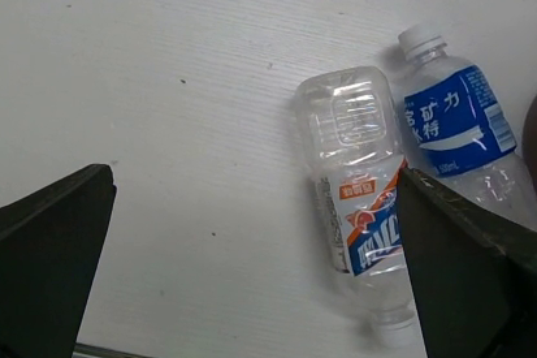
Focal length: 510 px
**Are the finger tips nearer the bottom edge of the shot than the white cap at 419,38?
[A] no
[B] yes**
B

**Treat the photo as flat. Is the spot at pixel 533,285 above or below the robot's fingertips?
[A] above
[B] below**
B

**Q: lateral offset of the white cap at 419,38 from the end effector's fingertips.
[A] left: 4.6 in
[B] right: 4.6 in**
B

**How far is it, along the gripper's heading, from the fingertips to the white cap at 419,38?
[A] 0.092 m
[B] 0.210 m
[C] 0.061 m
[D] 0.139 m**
B

